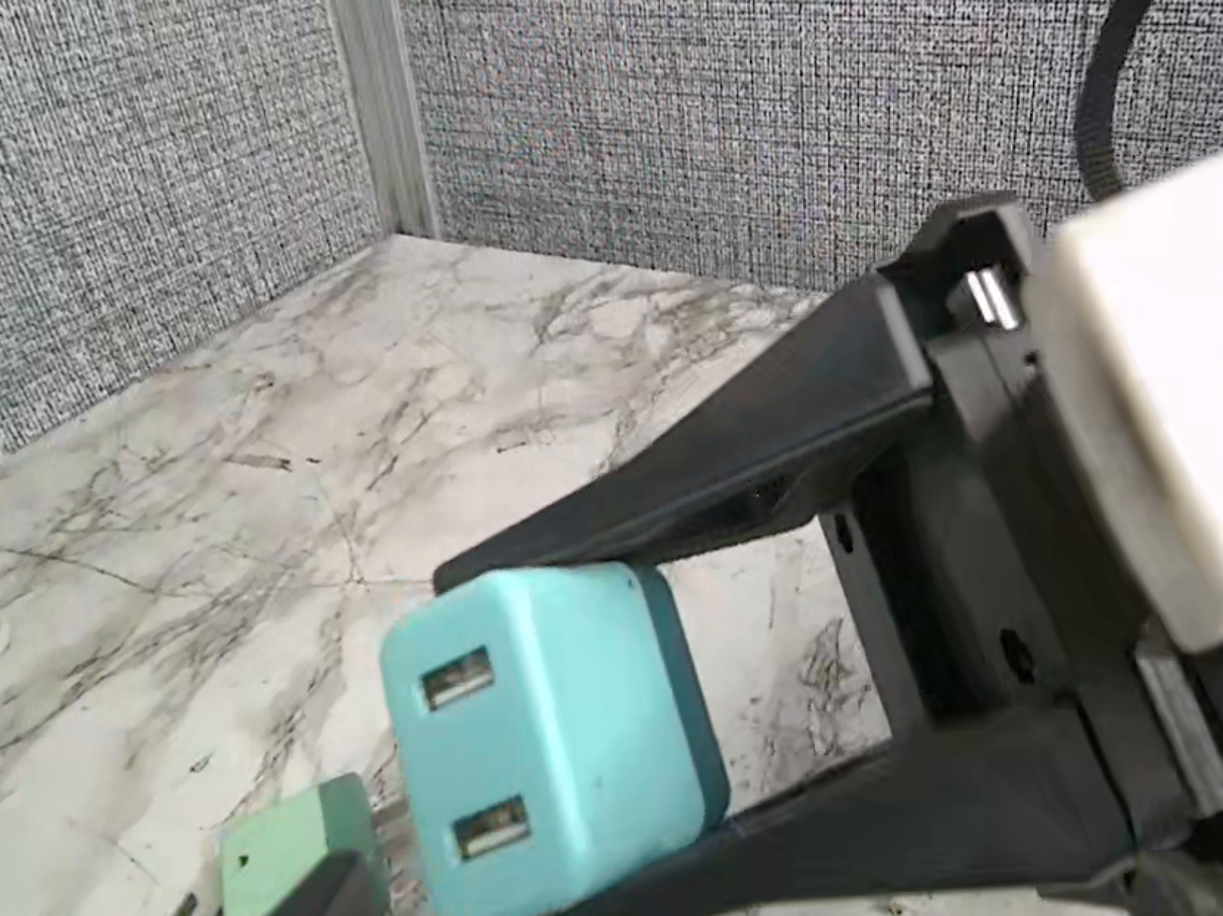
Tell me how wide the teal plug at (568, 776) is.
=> 4.3 centimetres.
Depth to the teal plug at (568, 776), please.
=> 12.4 centimetres.
